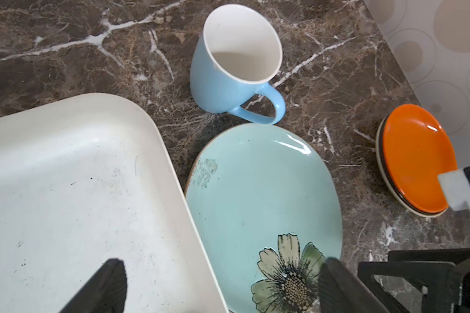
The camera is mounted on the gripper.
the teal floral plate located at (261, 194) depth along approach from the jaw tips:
18.8 centimetres
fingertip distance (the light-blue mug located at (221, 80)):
17.9 centimetres
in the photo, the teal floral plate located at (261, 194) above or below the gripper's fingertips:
above
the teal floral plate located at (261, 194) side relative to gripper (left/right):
right
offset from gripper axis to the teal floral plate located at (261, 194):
5.0 centimetres to the right / 12.9 centimetres down
